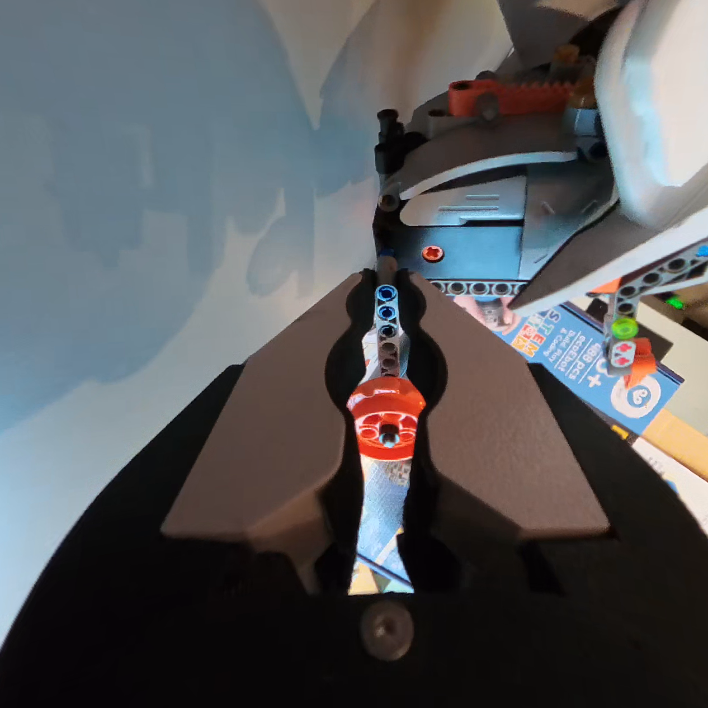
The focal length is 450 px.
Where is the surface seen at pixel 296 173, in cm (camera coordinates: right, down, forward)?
(-2.1, -7.0, 16.8)

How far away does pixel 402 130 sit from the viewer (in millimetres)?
147

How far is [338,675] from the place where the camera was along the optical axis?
0.164 feet

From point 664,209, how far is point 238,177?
12.5 cm

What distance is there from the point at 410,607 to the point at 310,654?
1.2 centimetres

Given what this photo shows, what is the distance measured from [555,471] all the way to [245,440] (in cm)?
5.2

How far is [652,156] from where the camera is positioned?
8.8cm

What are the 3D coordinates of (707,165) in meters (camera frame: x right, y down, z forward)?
(0.078, -0.042, 0.089)

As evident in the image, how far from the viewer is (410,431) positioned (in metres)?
0.148

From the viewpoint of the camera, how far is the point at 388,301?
0.141m

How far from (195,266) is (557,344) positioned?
0.333m

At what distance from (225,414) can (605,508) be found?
0.215ft

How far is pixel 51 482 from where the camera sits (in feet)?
0.585

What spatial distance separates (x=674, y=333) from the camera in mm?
3907

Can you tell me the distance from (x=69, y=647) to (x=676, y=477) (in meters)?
0.593

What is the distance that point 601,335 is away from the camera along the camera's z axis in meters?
0.385

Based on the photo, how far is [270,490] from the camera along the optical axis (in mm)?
73

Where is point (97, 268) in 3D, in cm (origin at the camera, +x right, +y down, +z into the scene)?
(-7.2, -2.5, 13.3)
